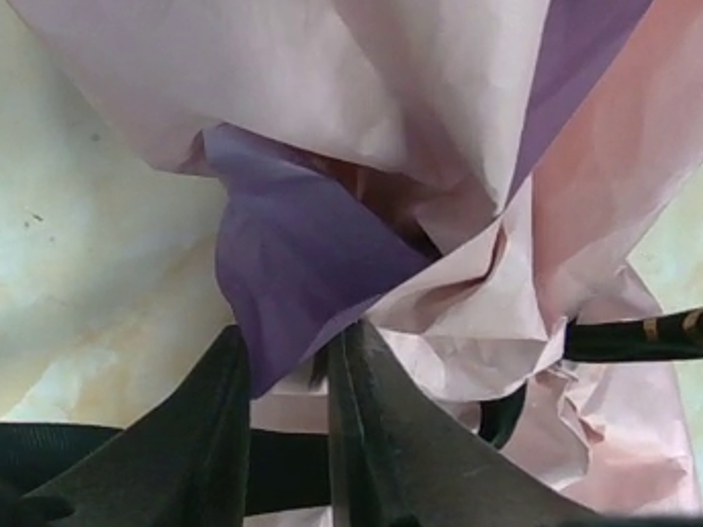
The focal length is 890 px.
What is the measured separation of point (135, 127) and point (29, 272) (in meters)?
0.078

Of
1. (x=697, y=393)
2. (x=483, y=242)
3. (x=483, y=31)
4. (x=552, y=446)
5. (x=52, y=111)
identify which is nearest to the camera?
(x=483, y=31)

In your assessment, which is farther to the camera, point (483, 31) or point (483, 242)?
point (483, 242)

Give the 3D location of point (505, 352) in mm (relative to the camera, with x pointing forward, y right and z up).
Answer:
(146, 25, -14)

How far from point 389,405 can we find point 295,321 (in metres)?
0.029

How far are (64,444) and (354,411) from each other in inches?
4.50

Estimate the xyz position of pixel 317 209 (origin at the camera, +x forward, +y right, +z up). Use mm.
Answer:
(127, -5, 8)

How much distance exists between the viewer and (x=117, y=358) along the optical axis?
208 millimetres

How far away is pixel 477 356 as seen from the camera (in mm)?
145

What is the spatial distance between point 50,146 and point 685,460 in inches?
6.36

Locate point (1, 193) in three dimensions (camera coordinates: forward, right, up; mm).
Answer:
(176, -72, 14)

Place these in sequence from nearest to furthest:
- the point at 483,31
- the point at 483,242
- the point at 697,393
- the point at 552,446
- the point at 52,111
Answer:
the point at 483,31, the point at 483,242, the point at 52,111, the point at 552,446, the point at 697,393

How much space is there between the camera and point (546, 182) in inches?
5.21

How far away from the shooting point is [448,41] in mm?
100

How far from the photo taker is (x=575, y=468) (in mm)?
198

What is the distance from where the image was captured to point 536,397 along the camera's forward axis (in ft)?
0.611

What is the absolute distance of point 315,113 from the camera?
4.38 inches

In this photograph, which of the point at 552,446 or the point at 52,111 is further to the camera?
the point at 552,446

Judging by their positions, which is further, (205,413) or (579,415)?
(579,415)

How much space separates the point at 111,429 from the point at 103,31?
0.124 metres

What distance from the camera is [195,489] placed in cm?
8.0

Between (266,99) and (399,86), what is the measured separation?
0.017 metres

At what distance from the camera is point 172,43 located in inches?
4.20
